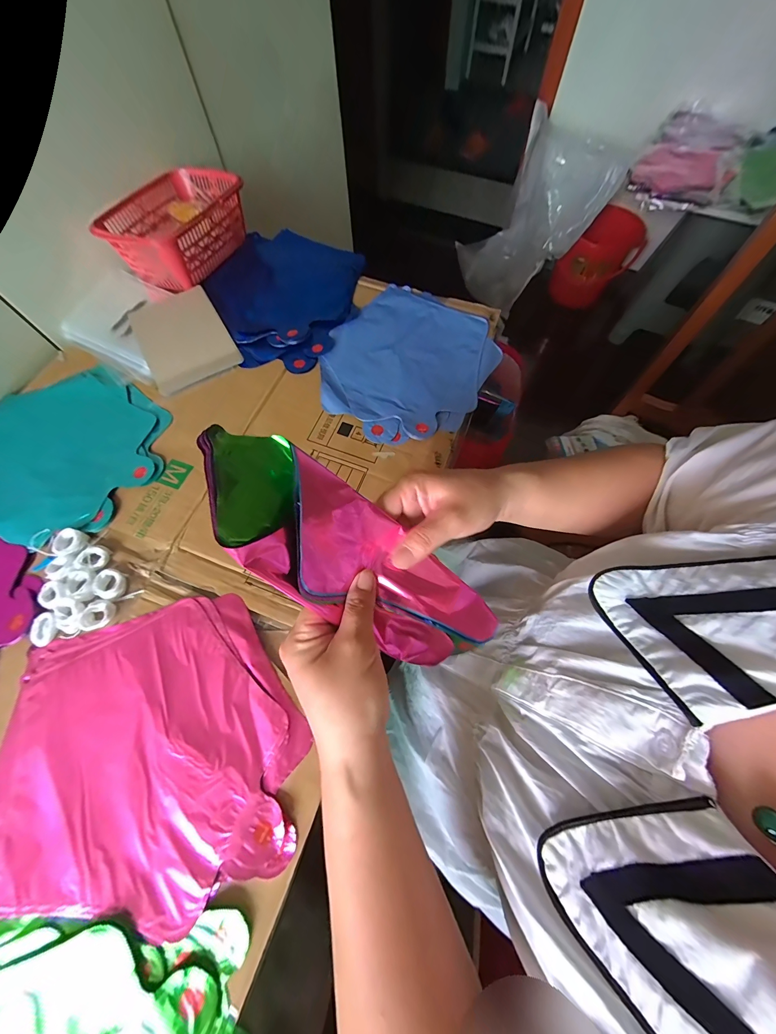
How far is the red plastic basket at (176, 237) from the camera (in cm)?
51.2
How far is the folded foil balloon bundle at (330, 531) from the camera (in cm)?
23.7
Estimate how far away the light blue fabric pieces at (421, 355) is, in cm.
45.1
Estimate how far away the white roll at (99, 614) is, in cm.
32.1
